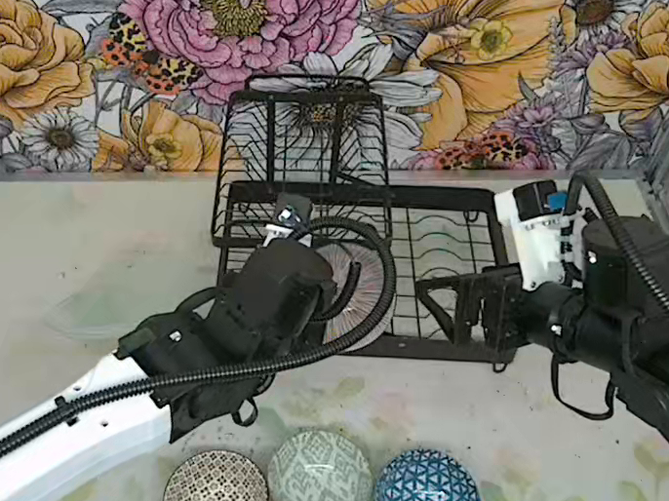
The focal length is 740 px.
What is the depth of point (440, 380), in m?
1.00
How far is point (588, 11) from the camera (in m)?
1.05
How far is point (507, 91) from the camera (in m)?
1.15
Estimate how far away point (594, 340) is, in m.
0.59
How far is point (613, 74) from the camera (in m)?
1.13
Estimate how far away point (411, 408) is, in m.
0.97
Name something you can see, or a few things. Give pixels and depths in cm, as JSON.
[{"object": "green patterned bowl", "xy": [320, 481], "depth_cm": 88.0}, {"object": "brown lattice pattern bowl", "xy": [216, 500], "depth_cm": 87.9}]
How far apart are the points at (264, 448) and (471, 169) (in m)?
0.64
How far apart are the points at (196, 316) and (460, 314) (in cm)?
22.9
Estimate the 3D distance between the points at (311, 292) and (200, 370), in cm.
10.3
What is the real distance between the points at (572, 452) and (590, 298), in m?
0.44
